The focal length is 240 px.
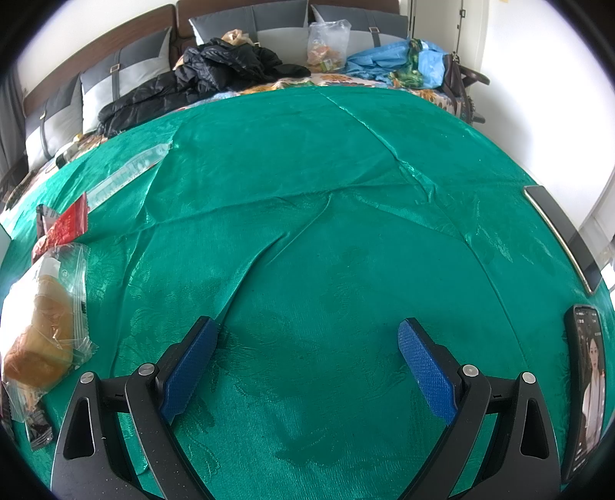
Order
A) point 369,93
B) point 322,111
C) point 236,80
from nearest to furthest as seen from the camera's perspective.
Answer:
point 322,111 → point 369,93 → point 236,80

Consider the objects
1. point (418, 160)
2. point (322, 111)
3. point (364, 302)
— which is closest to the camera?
point (364, 302)

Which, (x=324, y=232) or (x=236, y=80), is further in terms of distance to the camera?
(x=236, y=80)

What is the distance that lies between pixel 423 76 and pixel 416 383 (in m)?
1.240

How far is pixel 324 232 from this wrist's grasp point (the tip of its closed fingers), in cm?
5.7

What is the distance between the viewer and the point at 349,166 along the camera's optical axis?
0.199m

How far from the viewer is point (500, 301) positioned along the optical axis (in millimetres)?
116

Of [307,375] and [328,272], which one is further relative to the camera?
[328,272]

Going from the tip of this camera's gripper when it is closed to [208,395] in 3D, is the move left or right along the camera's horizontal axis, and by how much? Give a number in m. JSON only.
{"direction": "left", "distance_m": 0.048}

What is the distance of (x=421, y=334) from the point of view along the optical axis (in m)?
0.089

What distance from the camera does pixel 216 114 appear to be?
312 mm

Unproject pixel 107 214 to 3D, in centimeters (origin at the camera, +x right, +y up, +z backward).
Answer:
(-20.3, 4.2, -18.0)

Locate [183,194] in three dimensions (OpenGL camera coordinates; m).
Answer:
(-0.106, 0.052, -0.184)

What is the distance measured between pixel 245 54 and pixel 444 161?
76.6cm

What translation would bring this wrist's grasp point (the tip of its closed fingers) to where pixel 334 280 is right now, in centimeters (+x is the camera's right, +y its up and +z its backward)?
(1.6, 2.2, -0.1)

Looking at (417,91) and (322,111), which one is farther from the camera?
(417,91)

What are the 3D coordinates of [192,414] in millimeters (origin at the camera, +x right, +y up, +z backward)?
(-54, -77, -87)

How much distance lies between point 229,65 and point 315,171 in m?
0.738

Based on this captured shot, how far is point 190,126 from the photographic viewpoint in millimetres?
290

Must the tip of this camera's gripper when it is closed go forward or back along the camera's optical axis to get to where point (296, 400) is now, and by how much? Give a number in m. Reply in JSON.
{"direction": "back", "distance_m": 0.036}

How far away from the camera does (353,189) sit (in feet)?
0.587

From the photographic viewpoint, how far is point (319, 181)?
7.29 inches

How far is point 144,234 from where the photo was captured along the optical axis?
0.158 meters

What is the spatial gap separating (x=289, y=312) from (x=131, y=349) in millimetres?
99

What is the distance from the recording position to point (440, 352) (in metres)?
0.075

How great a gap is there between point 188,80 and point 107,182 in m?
0.735

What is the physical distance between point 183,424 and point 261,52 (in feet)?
3.528
